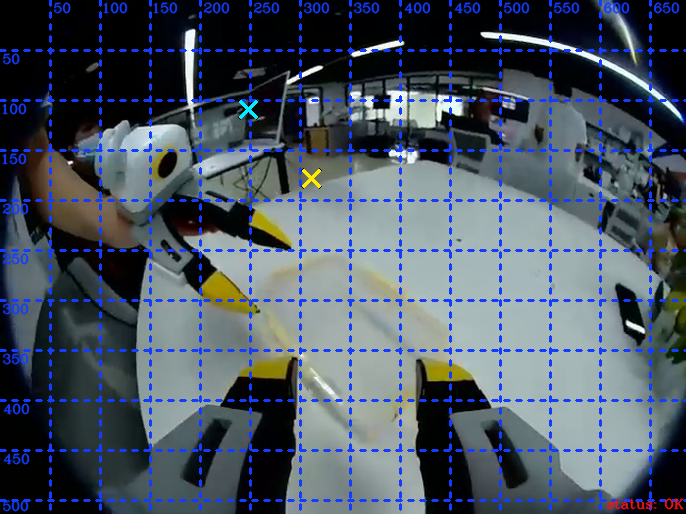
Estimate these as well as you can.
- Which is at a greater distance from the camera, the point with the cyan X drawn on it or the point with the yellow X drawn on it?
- the point with the yellow X drawn on it
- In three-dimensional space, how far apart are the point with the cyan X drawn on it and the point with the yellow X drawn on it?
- 2.803 meters
